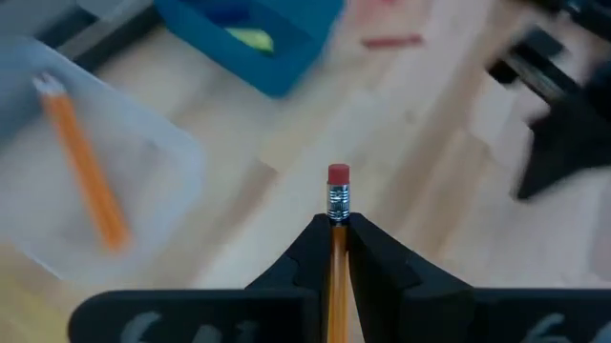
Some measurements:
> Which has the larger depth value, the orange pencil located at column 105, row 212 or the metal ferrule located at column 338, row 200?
The orange pencil
